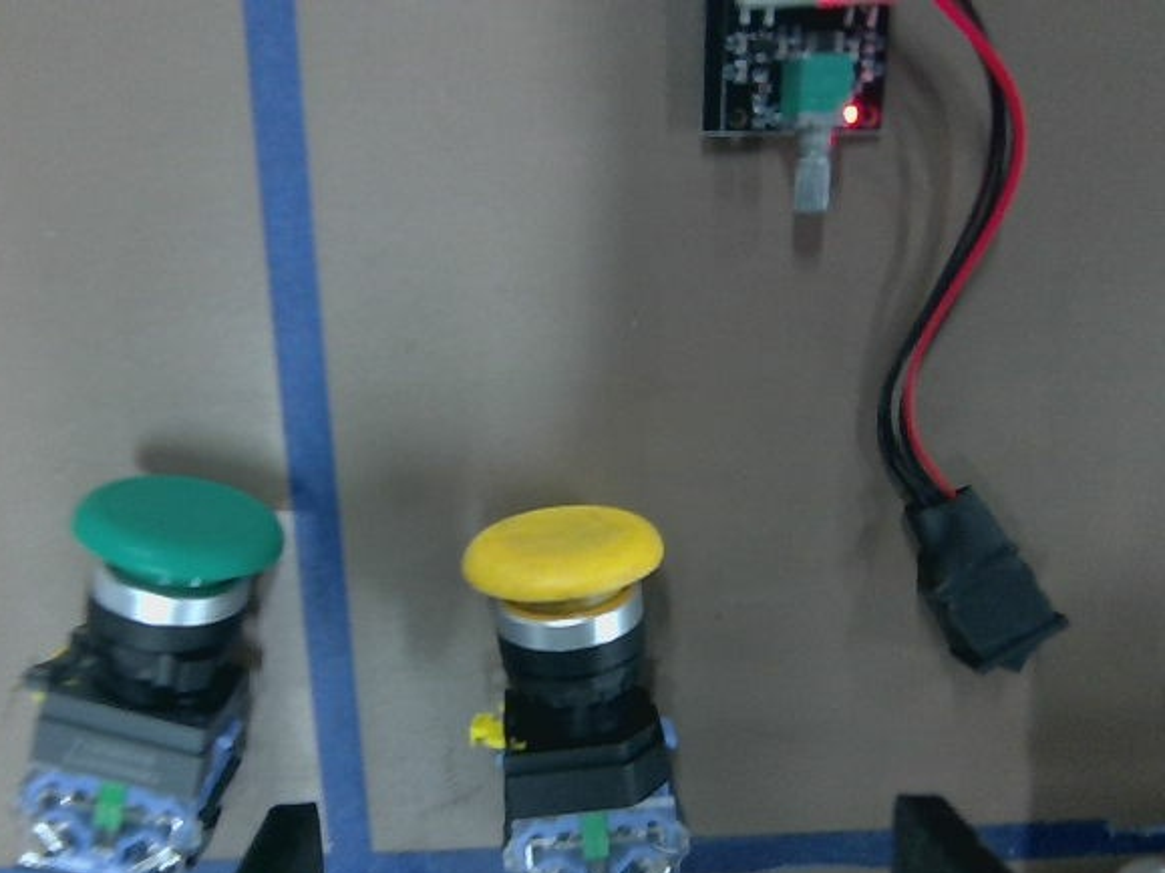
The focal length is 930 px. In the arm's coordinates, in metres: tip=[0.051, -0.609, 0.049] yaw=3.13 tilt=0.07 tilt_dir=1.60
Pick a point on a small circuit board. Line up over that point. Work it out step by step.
Small circuit board: at (755, 41)
Going straight down, the gripper lands at: (591, 762)
Gap right in the picture ≈ 0.032 m
Gap up in the picture ≈ 0.135 m
Picture right, in the arm's axes = (cos(yaw), sin(yaw)) = (cos(3.13), sin(3.13)) = (-1.000, 0.012)
Picture up, in the arm's axes = (-sin(yaw), cos(yaw)) = (-0.012, -1.000)
Move = gap right × picture right + gap up × picture up = 0.032 × (-1.000, 0.012) + 0.135 × (-0.012, -1.000) = (-0.034, -0.135) m
Goal = tip + move = (0.051, -0.609) + (-0.034, -0.135) = (0.017, -0.744) m
Length of the move = √((-0.034)² + (-0.135)²) = 0.139 m
Lined up to begin with (within 0.02 m)? 0.139 ≥ 0.02, so no
